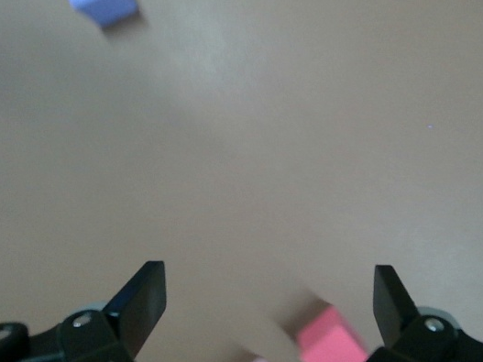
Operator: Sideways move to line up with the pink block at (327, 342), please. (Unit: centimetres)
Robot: right by 4.9 cm
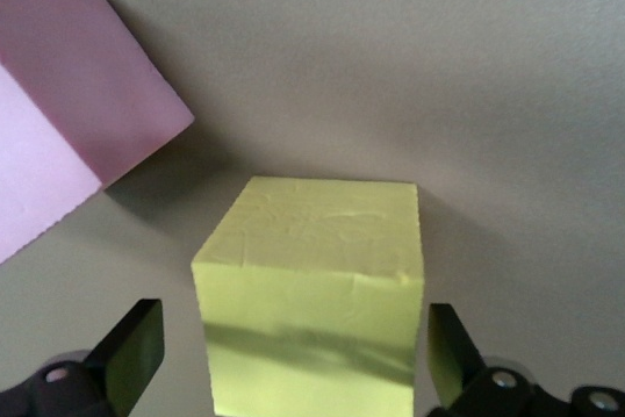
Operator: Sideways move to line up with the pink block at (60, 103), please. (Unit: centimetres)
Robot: left by 6.1 cm
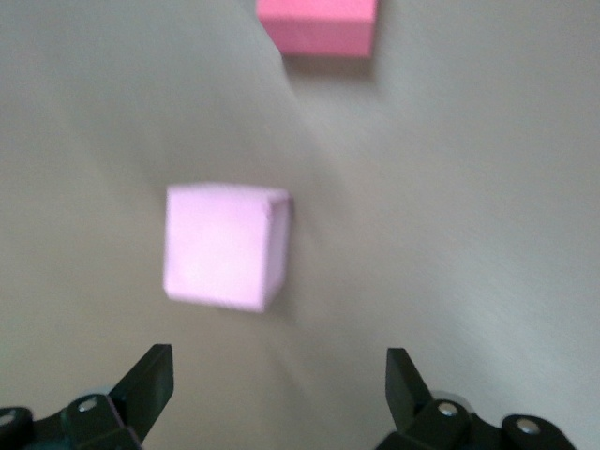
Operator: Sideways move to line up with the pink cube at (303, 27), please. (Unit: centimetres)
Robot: right by 1.0 cm
